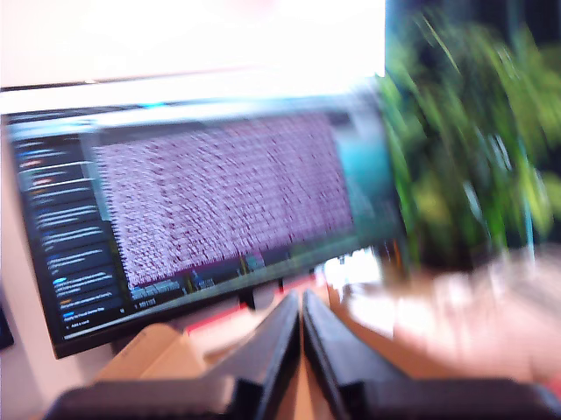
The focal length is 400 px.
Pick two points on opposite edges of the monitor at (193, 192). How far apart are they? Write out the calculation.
Real span ≈ 54.3 cm
Opposite edges: (26, 228), (387, 152)
Span in pixels = √((387 − 26)² + (228 − 152)²) = 369 px
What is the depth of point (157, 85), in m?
0.538
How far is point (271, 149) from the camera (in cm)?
60.0
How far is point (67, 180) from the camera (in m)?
0.485
